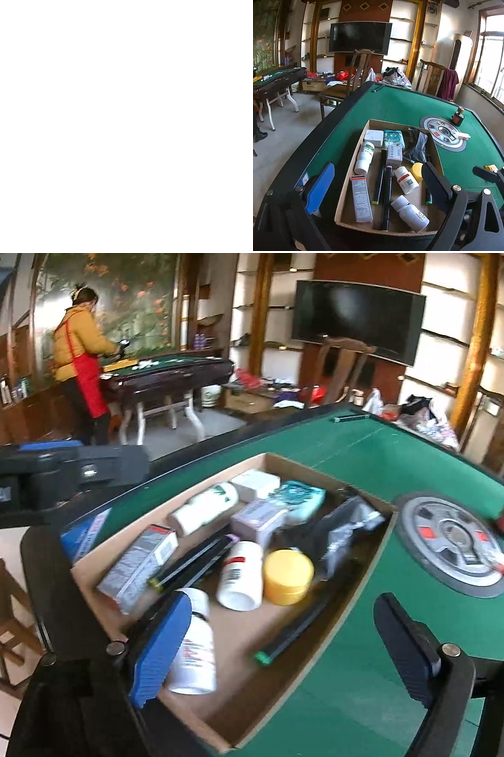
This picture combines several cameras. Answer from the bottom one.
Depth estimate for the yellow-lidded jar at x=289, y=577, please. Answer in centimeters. 20.1 centimeters.
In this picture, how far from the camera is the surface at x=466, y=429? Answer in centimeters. 150.9 centimeters.
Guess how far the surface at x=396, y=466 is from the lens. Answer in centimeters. 45.6 centimeters.
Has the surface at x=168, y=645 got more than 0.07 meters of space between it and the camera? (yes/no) Yes.
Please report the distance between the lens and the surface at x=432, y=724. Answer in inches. 1.3 inches.
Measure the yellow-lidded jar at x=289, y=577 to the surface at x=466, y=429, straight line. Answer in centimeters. 221.7 centimeters.
